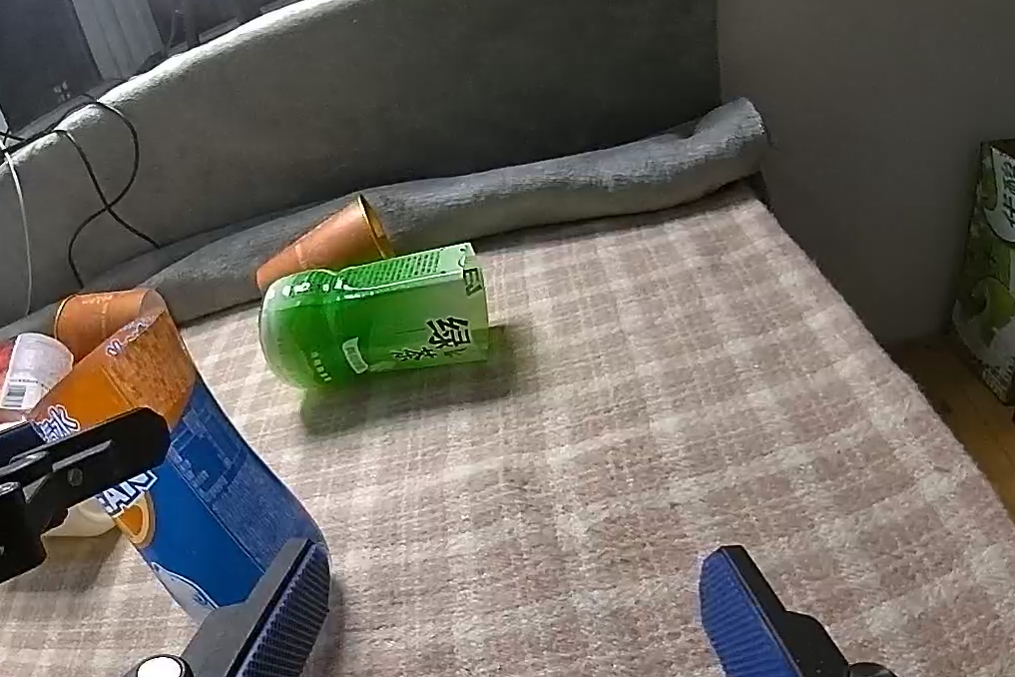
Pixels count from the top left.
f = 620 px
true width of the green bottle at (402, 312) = 0.058 meters
